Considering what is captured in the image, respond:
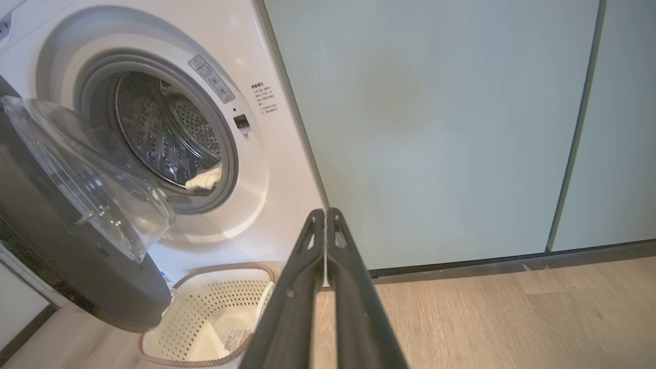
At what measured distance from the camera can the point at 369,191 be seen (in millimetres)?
444

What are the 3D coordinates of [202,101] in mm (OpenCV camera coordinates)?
(-201, -135, 403)

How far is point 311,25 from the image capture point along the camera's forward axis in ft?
1.035

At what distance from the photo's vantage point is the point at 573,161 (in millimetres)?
375

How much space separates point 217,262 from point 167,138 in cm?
34.1

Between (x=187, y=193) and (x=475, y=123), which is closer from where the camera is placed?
(x=475, y=123)

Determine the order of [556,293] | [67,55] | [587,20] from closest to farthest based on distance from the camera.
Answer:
[587,20]
[67,55]
[556,293]

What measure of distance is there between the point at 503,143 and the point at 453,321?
36.3cm

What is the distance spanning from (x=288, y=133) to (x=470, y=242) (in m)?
0.406

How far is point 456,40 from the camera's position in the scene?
308 mm

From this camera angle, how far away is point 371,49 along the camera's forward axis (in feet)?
1.061

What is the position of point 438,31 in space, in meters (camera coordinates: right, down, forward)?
(0.141, -0.192, 0.305)

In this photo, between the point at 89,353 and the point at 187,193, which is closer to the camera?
the point at 187,193

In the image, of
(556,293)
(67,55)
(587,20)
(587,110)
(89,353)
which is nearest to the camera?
(587,20)

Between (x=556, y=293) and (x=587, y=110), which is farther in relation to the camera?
(x=556, y=293)

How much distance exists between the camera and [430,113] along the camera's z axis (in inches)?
14.17

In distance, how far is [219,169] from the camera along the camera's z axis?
574 mm

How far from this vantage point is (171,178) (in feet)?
1.984

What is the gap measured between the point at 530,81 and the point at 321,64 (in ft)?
0.931

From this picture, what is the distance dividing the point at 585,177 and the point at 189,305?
0.859 m

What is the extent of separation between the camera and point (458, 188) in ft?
1.387

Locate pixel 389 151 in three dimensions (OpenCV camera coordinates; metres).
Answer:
(0.103, -0.052, 0.399)

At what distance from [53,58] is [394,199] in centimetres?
62.2
